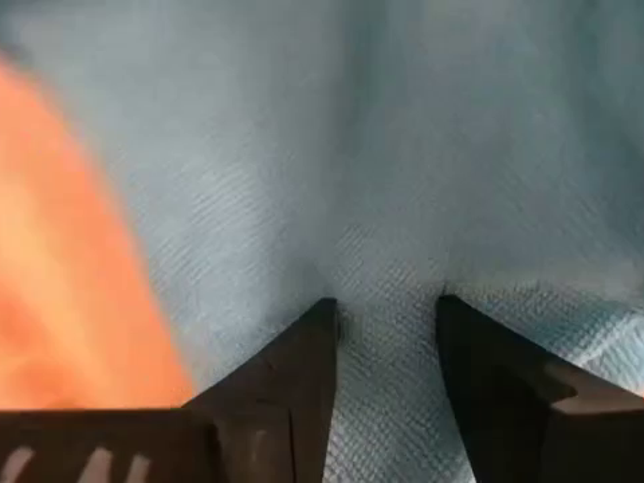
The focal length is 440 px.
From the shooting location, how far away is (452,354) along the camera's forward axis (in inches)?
3.58

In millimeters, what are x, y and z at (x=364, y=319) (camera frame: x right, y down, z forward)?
(11, 19, 107)

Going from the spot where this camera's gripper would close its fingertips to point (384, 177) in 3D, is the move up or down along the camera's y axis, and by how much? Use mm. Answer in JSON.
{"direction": "up", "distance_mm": 35}

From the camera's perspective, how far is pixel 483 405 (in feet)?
0.250

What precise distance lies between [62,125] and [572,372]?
133 mm

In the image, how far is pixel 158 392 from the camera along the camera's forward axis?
0.113 m

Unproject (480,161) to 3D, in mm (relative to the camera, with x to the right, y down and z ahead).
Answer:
(40, -20, 107)

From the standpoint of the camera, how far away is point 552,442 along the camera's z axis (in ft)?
0.182

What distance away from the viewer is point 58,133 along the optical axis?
121mm

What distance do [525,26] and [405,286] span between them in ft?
0.240

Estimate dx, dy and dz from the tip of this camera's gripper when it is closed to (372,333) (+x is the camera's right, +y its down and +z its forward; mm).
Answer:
(-4, 4, -2)

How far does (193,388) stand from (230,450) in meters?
0.081

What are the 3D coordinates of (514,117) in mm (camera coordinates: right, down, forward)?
(49, -31, 106)

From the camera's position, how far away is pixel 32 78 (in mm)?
123

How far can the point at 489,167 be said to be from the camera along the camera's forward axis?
0.348 ft

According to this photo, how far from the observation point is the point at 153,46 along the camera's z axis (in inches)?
4.69

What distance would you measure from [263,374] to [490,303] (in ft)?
0.201

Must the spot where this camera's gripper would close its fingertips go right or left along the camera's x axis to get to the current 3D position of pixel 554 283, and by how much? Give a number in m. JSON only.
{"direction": "right", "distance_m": 0.039}

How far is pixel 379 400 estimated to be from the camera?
0.104 m

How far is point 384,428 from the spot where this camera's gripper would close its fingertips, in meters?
0.026

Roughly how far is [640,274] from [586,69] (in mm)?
53
